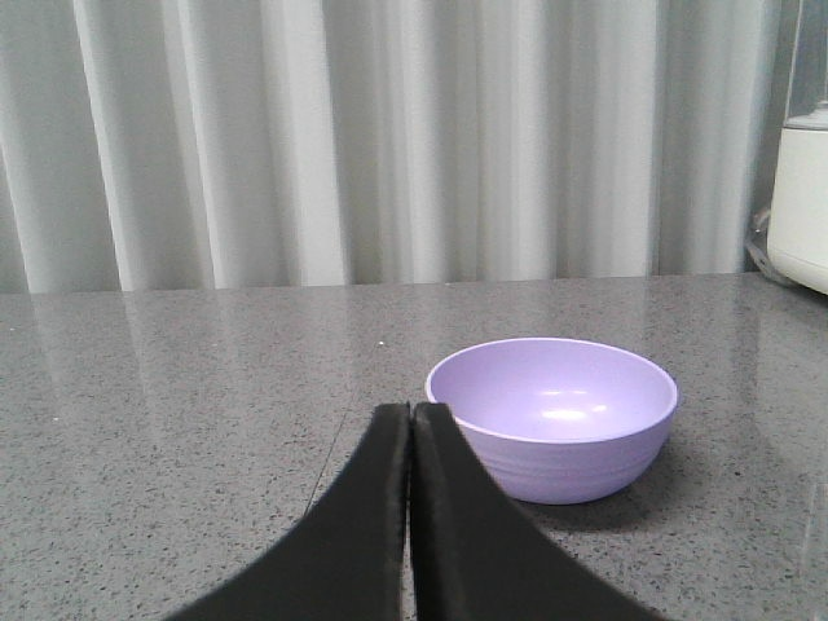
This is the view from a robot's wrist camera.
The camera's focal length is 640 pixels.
The lateral offset of the bowl from the gripper fingertips is 9.4 centimeters to the right.
Projected onto the approach axis, the distance from the fingertips to the bowl comes to 23.3 centimeters.
